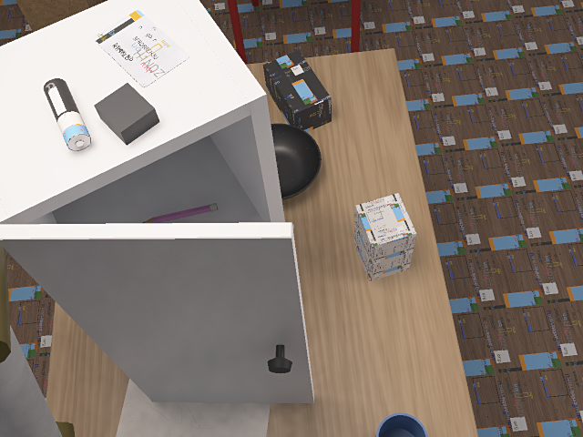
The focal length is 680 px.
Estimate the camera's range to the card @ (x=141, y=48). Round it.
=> 0.63 m
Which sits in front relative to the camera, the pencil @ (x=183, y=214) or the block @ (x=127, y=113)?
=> the block
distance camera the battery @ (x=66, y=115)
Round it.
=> 0.57 m
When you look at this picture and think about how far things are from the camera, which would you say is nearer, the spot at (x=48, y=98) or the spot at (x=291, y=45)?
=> the spot at (x=48, y=98)
